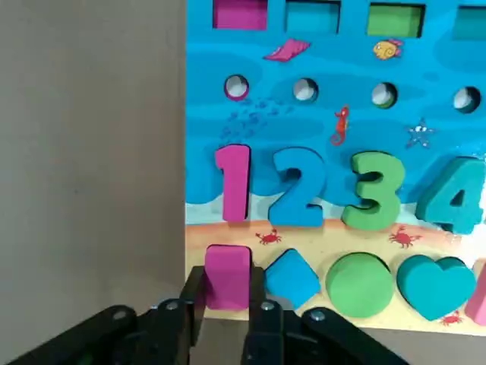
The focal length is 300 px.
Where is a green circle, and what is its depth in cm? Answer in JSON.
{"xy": [358, 279], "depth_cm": 14.9}
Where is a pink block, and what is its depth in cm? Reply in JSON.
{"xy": [228, 262], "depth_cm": 14.7}
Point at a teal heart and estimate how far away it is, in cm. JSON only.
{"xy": [436, 288], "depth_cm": 14.8}
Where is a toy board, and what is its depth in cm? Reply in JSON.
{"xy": [336, 113], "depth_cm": 13.8}
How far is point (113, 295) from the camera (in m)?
0.169
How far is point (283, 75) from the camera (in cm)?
13.5
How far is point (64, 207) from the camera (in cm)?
16.0
